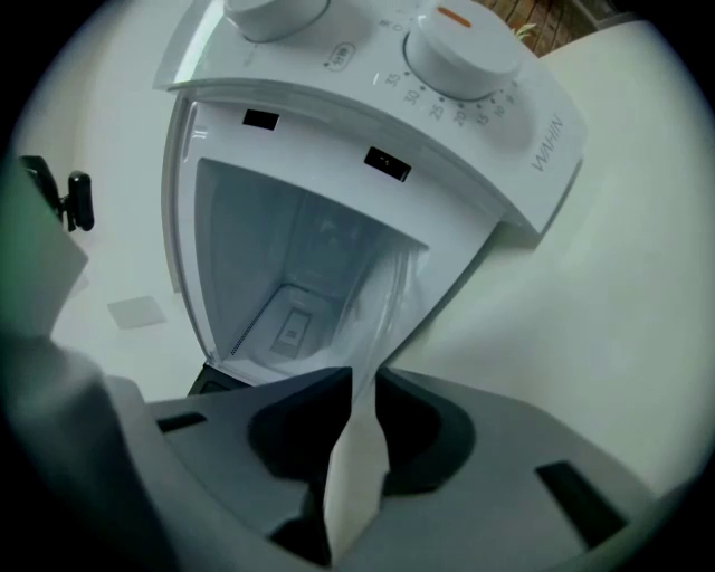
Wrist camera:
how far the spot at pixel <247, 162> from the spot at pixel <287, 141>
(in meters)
Estimated: 0.029 meters.
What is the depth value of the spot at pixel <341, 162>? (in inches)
About 3.1 inches from the camera.
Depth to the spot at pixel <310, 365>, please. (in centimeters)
About 29.4 centimeters.
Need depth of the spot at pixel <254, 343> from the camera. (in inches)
Maybe 10.7 inches.
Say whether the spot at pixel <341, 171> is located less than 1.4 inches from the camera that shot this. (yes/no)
No.
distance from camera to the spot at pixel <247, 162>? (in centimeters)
Roughly 7.7 centimeters from the viewpoint.
